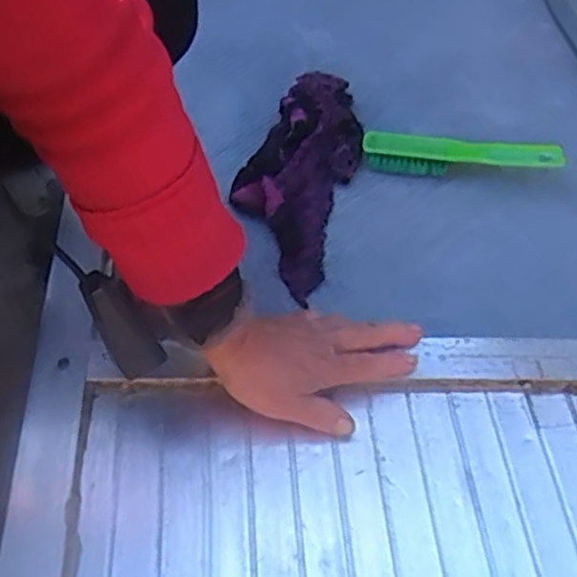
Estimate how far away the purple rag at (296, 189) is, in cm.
70.4
